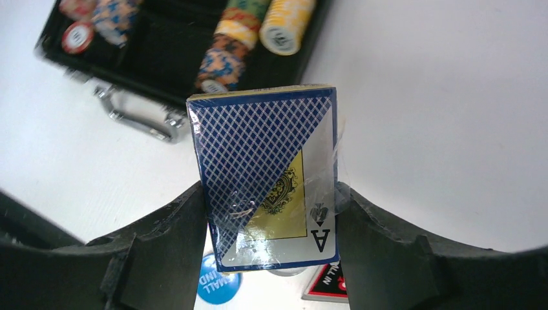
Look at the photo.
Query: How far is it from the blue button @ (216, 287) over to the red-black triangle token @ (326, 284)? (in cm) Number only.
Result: 11.0
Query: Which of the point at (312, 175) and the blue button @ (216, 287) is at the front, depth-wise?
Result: point at (312, 175)
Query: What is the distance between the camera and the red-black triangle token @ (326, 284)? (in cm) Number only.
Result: 25.9
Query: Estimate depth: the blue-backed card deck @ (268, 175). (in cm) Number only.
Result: 12.5
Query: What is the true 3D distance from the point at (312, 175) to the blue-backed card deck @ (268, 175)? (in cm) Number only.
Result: 2.0
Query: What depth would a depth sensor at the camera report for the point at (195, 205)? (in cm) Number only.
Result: 11.2
